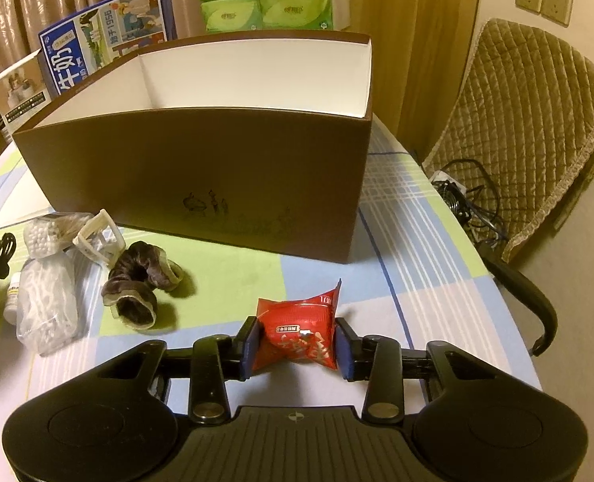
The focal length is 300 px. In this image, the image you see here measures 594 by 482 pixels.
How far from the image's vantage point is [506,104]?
20.16 inches

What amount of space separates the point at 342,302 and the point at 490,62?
728 millimetres

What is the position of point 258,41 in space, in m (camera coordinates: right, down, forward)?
(-0.048, -0.254, 0.315)

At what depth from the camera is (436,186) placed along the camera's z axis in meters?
0.658

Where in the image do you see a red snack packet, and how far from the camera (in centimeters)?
(298, 330), 13.2 centimeters

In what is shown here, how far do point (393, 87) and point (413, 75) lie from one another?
0.073m

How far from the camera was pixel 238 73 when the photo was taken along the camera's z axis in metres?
0.355

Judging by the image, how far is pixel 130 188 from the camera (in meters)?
0.208

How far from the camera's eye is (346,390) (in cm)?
16.0

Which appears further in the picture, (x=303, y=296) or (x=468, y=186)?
(x=468, y=186)

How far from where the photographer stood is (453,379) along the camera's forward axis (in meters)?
0.063

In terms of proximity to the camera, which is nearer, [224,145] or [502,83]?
[224,145]

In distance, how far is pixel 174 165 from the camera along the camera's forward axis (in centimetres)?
18.0

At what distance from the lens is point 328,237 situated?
0.660ft

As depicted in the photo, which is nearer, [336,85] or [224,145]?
[224,145]

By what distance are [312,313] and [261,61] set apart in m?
0.340

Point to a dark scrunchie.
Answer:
[141, 281]

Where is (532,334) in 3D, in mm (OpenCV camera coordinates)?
(593, 227, 545)

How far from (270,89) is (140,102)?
0.210 metres

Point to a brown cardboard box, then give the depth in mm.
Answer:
(217, 169), 175 mm

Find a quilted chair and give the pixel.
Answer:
(536, 129)
